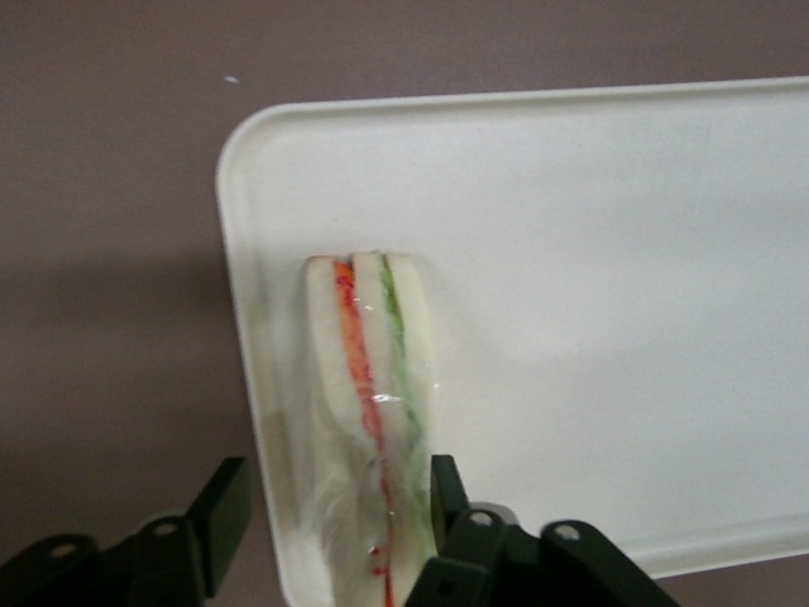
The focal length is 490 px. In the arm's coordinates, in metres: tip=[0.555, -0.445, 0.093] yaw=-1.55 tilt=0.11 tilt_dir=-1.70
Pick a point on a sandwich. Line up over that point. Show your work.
Sandwich: at (368, 381)
Going straight down, the gripper lands at: (371, 464)
Gap right in the image ≈ 0.000 m
Gap up in the image ≈ 0.021 m
Image right, in the arm's axes = (cos(yaw), sin(yaw)) = (cos(-1.55), sin(-1.55)) = (0.021, -1.000)
Image up, in the arm's axes = (-sin(yaw), cos(yaw)) = (1.000, 0.021)
Move = gap right × image right + gap up × image up = 0.000 × (0.021, -1.000) + 0.021 × (1.000, 0.021) = (0.021, 0.000) m
Goal = tip + move = (0.555, -0.445) + (0.021, 0.000) = (0.576, -0.445) m
Distance to move = √(0.021² + 0.000²) = 0.021 m
Already lined up (within 0.02 m)? 0.021 ≥ 0.02, so no
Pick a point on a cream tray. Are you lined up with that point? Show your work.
Cream tray: at (607, 253)
Going straight down, the gripper lands at: (371, 464)
Gap right in the image ≈ 0.124 m
Gap up in the image ≈ 0.062 m
Image right, in the arm's axes = (cos(yaw), sin(yaw)) = (cos(-1.55), sin(-1.55)) = (0.021, -1.000)
Image up, in the arm's axes = (-sin(yaw), cos(yaw)) = (1.000, 0.021)
Move = gap right × image right + gap up × image up = 0.124 × (0.021, -1.000) + 0.062 × (1.000, 0.021) = (0.065, -0.123) m
Goal = tip + move = (0.555, -0.445) + (0.065, -0.123) = (0.620, -0.568) m
Distance to move = √(0.065² + (-0.123)²) = 0.139 m
Lined up (within 0.02 m)? 0.139 ≥ 0.02, so no
